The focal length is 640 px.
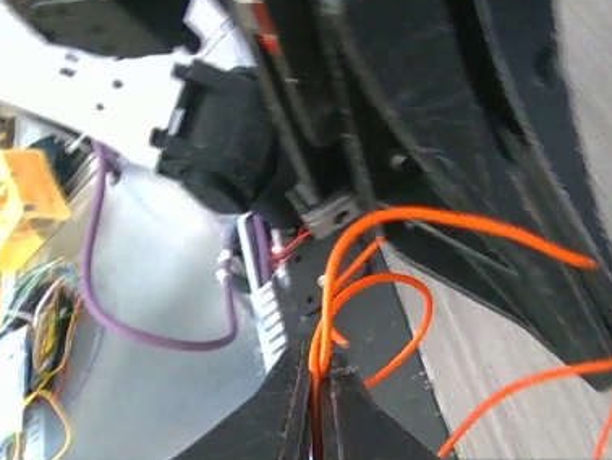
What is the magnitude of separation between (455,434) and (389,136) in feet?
0.836

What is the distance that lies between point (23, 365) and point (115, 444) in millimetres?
179

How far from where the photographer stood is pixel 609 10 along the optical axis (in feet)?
1.316

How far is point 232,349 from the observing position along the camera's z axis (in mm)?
532

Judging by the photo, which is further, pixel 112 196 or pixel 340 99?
pixel 112 196

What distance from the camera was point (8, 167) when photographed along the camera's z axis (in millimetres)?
822

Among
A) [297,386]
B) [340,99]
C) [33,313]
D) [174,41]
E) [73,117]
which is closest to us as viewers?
[297,386]

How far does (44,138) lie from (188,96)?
0.593m

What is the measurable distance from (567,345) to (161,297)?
0.526 meters

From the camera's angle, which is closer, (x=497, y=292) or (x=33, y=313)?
(x=497, y=292)

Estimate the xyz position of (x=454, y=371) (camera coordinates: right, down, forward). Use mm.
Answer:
(91, 87, 381)

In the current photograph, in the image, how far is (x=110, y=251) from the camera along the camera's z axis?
746 mm

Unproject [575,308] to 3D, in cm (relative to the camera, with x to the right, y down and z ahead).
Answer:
(6.6, 1.9, 15.2)

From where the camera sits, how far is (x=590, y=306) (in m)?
0.151

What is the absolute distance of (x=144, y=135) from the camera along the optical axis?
0.408 metres

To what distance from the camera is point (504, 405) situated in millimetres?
351

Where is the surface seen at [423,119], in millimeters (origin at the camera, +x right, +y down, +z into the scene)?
(25, -24, 138)

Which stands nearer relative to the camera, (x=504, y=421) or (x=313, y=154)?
(x=313, y=154)

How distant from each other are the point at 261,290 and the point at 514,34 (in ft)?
1.348

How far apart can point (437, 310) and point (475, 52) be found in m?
0.283

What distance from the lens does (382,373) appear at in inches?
16.04

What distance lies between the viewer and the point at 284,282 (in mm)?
513

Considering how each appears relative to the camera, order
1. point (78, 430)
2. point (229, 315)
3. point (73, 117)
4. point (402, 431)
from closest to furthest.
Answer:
point (402, 431)
point (73, 117)
point (229, 315)
point (78, 430)
